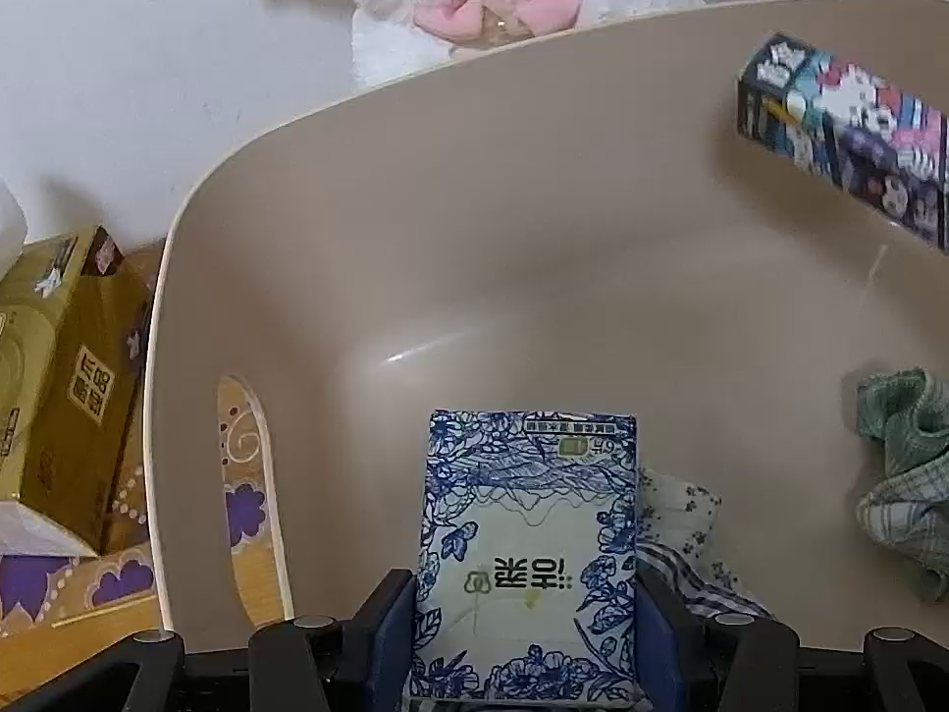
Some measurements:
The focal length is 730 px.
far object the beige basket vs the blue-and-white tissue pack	beige basket
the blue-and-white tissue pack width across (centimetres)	3.9
